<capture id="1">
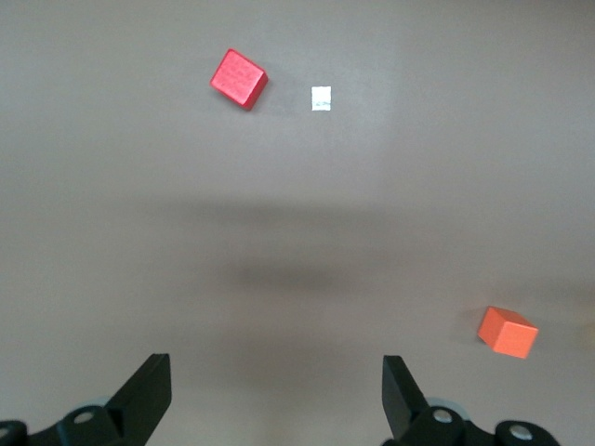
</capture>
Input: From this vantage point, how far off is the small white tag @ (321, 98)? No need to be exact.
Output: Roughly 0.47 m.
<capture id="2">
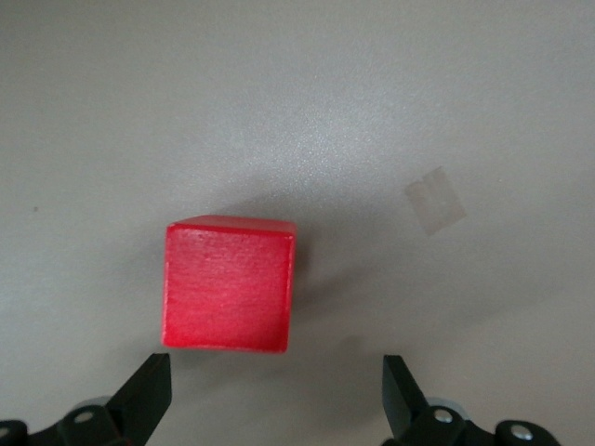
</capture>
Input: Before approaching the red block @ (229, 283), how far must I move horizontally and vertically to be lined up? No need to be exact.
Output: Left by 0.02 m, up by 0.04 m.
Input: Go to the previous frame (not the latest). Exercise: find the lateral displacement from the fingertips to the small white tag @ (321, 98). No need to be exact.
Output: Right by 0.04 m.
